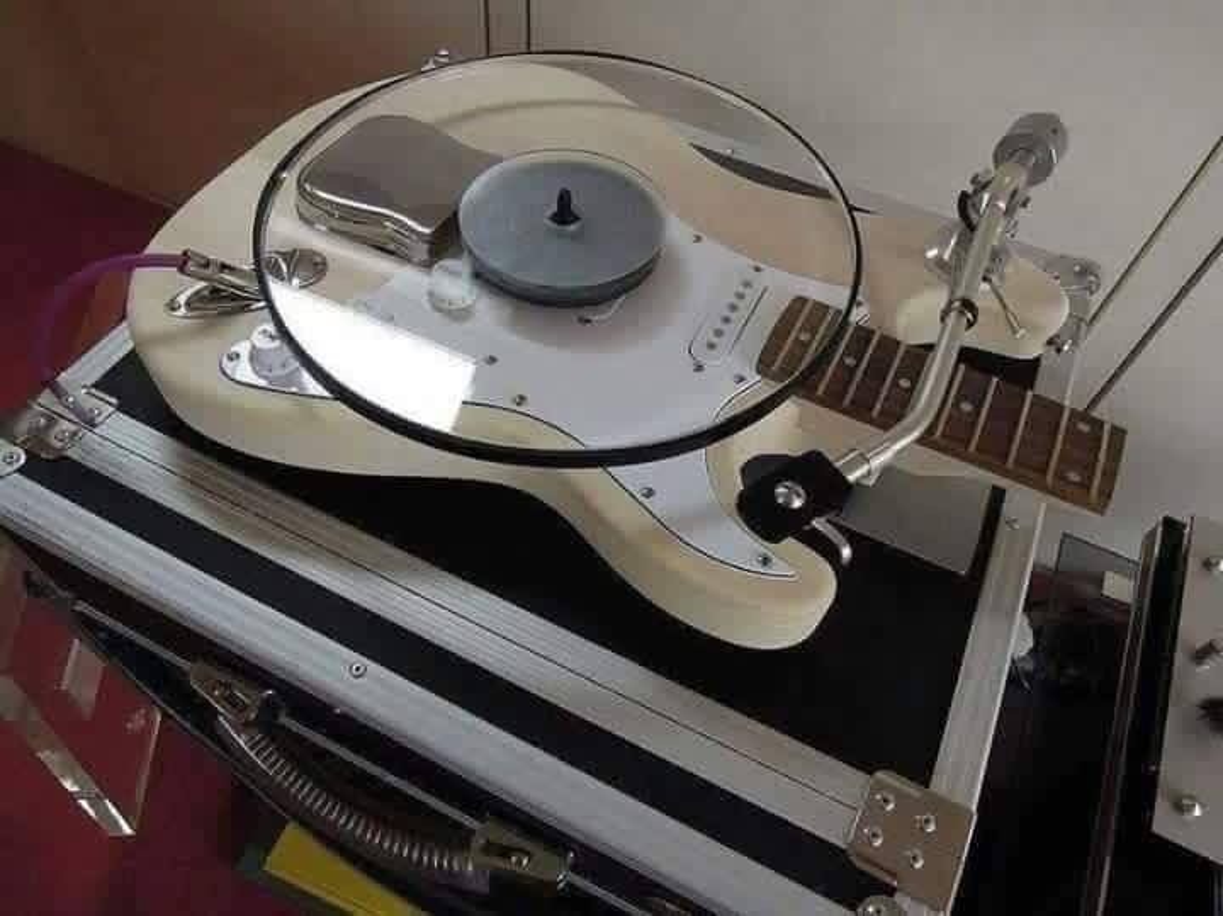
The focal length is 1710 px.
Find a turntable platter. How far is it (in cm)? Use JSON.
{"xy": [563, 226], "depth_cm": 81.9}
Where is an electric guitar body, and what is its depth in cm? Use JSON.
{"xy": [766, 350], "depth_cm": 81.2}
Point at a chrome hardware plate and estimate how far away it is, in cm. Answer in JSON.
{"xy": [240, 282], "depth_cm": 82.8}
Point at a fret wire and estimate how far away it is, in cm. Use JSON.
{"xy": [1057, 444], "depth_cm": 80.1}
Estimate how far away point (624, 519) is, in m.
0.782
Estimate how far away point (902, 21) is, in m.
0.949
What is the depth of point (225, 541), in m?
0.819
